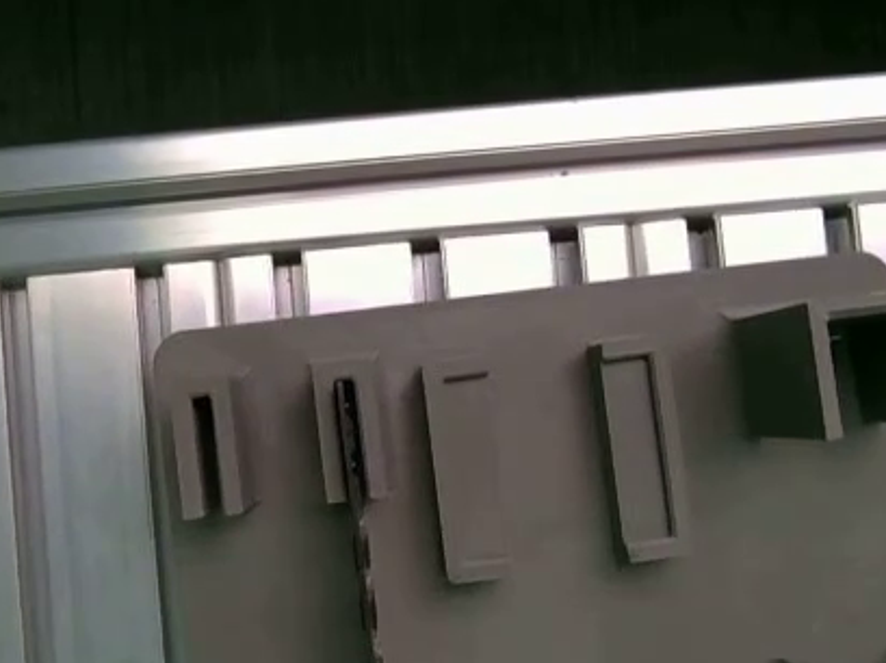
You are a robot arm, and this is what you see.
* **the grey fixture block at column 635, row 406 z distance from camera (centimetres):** 23
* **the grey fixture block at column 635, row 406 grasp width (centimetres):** 2
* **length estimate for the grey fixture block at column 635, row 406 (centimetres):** 6
